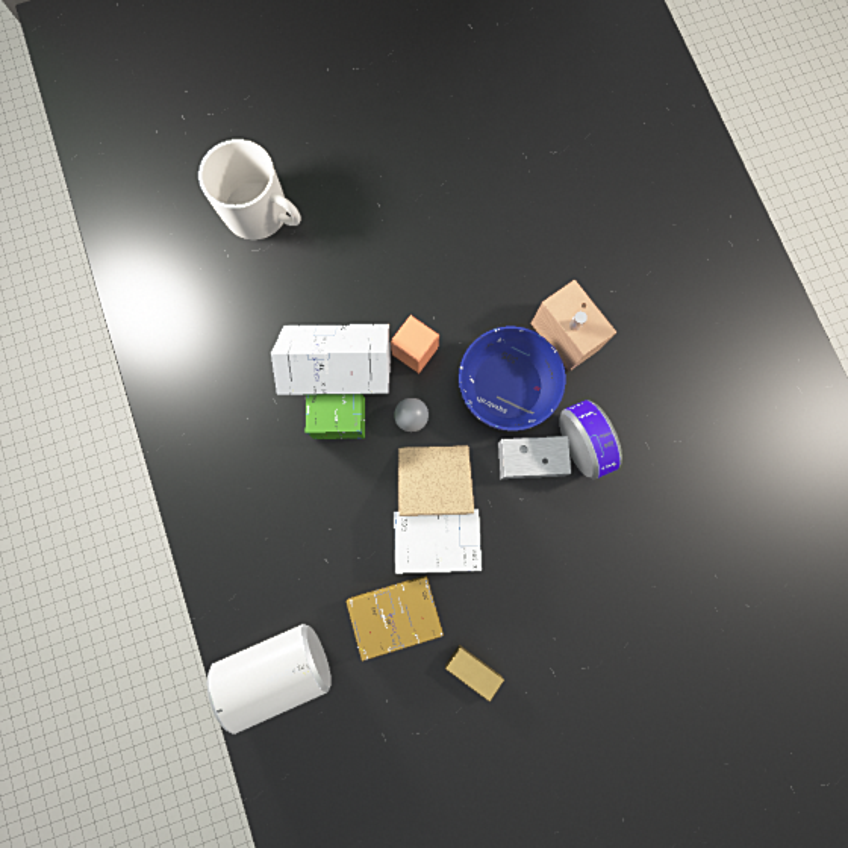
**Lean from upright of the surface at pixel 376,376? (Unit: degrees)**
50

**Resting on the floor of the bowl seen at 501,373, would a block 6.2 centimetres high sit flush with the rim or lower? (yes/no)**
No.

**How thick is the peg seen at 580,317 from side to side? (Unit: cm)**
1.3

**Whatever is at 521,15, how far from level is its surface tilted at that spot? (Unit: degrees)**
0

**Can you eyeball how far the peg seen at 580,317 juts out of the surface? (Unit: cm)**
2.7

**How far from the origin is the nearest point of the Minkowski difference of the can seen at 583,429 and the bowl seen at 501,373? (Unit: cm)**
0.7

